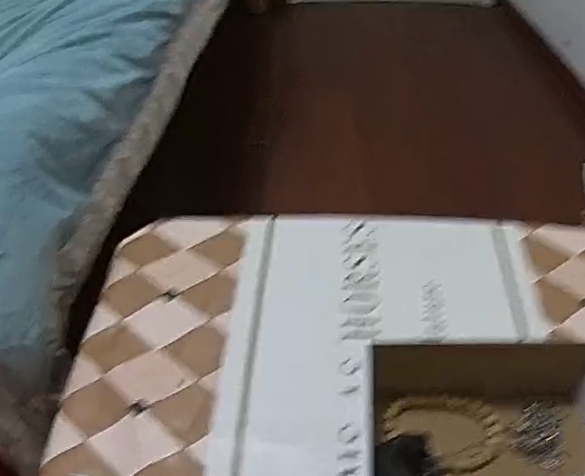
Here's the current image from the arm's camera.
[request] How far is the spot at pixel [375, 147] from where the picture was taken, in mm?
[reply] 1466
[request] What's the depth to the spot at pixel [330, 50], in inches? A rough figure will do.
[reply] 77
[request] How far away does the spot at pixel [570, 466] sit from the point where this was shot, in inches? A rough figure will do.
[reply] 13
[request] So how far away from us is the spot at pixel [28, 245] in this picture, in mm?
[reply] 457
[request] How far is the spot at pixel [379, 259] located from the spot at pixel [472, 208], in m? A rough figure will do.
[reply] 0.83
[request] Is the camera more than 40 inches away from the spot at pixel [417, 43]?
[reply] Yes
